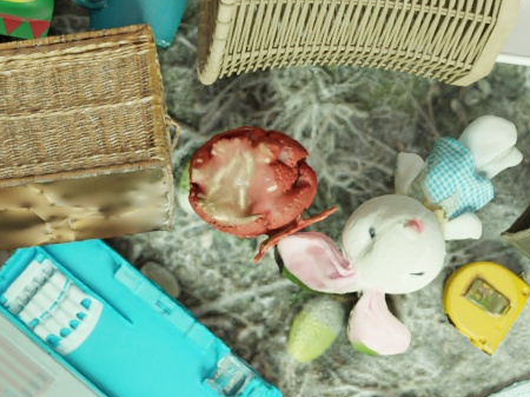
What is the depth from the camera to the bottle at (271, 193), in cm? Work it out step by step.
Edges: (213, 136), (279, 242)
Actual span parallel to the image plane ≈ 9.2 cm
Apparent span = sqrt((279 - 213)^2 + (242 - 136)^2) = 125 px
Focal length ≈ 1080 px
Depth = focal length * actual span / apparent span = 1080 * 9.2 / 125 = 79.5 cm
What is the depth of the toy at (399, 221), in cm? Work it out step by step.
Edges: (297, 281), (513, 123)
Actual span parallel to the image plane ≈ 19.9 cm
Apparent span = sqrt((513 - 297)^2 + (281 - 123)^2) = 268 px
Depth = focal length * actual span / apparent span = 1080 * 19.9 / 268 = 80.2 cm
